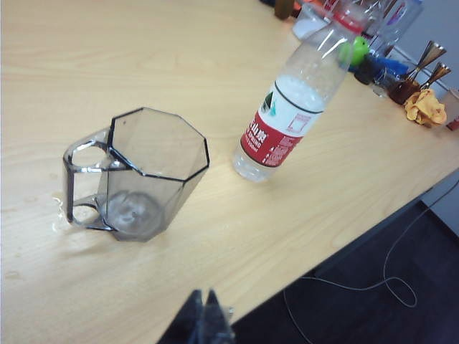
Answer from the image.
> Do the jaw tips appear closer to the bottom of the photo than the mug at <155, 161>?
Yes.
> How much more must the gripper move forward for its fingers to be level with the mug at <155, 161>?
Approximately 20.3 cm.
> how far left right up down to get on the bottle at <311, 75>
Right 8.6 cm / up 0.3 cm.
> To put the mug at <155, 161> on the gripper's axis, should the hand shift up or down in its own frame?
Down.
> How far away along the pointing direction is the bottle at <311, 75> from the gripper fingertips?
Approximately 28.6 cm.
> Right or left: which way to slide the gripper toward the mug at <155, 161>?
Left.
